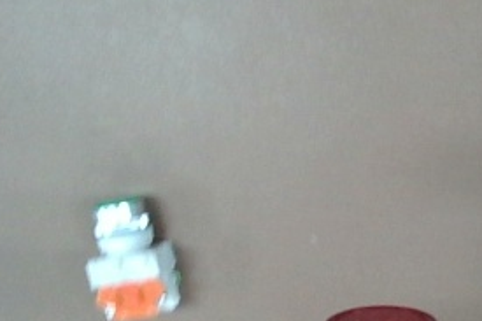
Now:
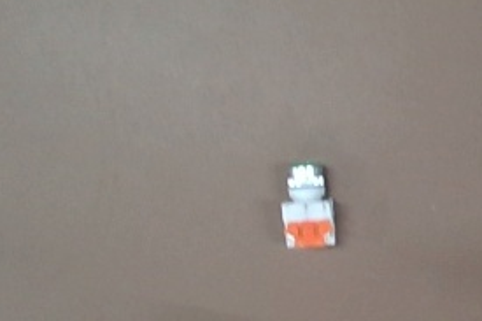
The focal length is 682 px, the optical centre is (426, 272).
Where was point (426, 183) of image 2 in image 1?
[299, 206]
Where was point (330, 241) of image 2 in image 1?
[167, 304]
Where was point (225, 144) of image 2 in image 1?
[5, 179]
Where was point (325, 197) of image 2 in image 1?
[153, 243]
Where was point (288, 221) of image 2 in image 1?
[100, 287]
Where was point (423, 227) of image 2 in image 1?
[302, 267]
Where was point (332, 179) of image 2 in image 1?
[164, 215]
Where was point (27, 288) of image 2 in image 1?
out of view
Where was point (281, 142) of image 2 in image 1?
[85, 168]
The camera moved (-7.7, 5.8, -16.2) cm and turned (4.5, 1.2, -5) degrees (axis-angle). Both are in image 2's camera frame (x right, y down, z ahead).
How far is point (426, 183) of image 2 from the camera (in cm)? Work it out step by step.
Same point in image 1: (299, 206)
Lens distortion: small
Corrected for the turn = (299, 206) rotated by (-4.5, -1.2, 5) degrees = (289, 248)
Parallax in x = 289 - 426 = -137 px
Pixels from centre = 289 - 426 = -137 px
Depth = (focal length * move right - pixels from centre * move ahead) / parallax = (682 * (-7.7) - (-137) * (-16.2)) / (-137) = (-5251.4 - 2219.4) / (-137) = -7470.8 / (-137) = 54.5 cm
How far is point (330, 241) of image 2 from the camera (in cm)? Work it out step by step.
Same point in image 1: (167, 304)
Lens distortion: small
Corrected for the turn = (167, 304) rotated by (-4.5, -1.2, 5) degrees = (145, 335)
Parallax in x = 145 - 330 = -185 px
Pixels from centre = 145 - 426 = -281 px
Depth = (focal length * move right - pixels from centre * move ahead) / parallax = (682 * (-7.7) - (-281) * (-16.2)) / (-185) = (-5251.4 - 4552.2) / (-185) = -9803.6 / (-185) = 53.0 cm
